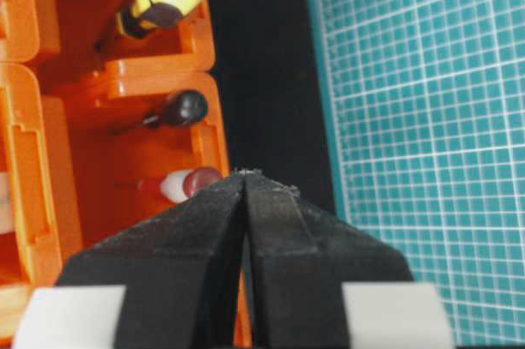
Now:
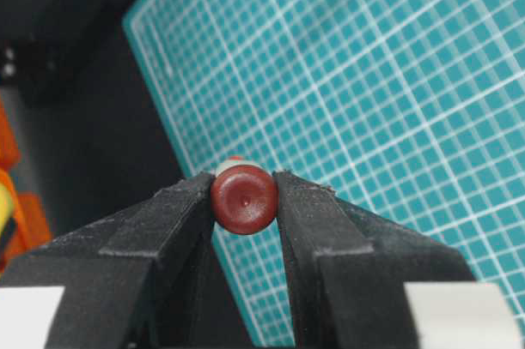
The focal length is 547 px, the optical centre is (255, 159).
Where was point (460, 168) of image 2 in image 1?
out of view
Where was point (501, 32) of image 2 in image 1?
out of view
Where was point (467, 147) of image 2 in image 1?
out of view
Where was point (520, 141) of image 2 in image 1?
out of view
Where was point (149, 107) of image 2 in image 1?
out of view
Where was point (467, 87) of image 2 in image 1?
out of view
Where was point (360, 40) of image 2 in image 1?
out of view
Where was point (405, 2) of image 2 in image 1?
out of view
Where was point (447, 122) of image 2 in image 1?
out of view
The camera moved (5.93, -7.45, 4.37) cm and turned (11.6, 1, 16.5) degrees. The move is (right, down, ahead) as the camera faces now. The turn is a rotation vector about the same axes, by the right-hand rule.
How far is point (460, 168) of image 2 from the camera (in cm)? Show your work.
Match in image 1: out of view, so can't triangulate
Estimated depth ≈ 26.2 cm
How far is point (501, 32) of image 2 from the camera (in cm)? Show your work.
Match in image 1: out of view, so can't triangulate
Estimated depth ≈ 24.1 cm
